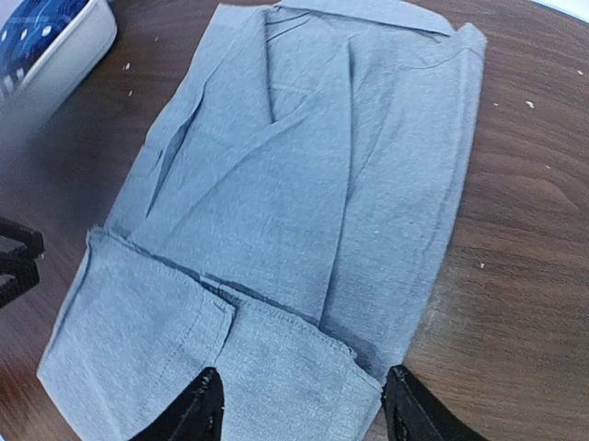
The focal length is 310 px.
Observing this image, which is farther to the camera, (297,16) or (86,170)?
(86,170)

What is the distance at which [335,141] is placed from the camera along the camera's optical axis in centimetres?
19.3

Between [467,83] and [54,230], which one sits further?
[54,230]

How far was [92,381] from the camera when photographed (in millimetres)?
192

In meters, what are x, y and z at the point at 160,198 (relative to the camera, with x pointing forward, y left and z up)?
(0.216, 0.103, 0.015)

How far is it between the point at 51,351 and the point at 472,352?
0.345m

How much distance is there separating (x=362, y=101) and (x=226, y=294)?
0.499 ft

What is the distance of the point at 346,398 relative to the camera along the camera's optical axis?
0.492ft

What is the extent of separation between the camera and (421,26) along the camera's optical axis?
0.675ft

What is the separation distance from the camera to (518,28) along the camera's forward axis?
7.97 inches

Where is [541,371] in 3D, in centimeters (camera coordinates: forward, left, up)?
(13.5, -15.0, -9.5)

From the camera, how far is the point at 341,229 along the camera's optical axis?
17.9 centimetres

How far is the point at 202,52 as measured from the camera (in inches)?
10.16

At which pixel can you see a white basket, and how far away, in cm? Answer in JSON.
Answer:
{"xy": [55, 73], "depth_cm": 27.0}

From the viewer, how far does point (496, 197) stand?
0.173 meters

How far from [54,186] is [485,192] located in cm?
40.9

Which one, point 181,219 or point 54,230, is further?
point 54,230

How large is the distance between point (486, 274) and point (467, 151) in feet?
0.258
